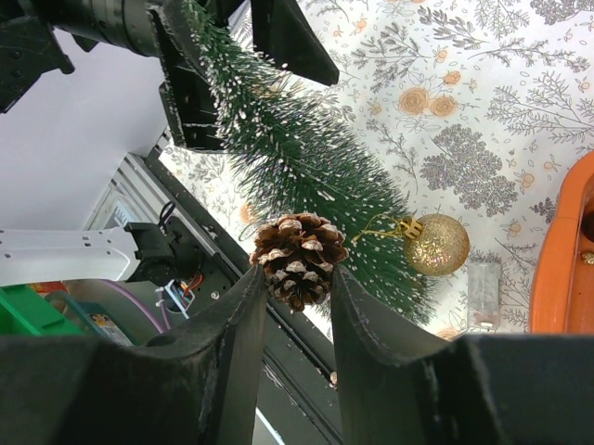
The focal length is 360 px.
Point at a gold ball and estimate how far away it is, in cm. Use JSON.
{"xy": [440, 250], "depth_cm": 20.8}
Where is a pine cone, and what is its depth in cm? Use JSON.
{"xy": [300, 249], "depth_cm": 13.7}
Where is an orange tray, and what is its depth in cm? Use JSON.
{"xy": [561, 305], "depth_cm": 30.7}
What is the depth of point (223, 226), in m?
0.634
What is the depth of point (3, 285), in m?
0.396
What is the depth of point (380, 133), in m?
0.515
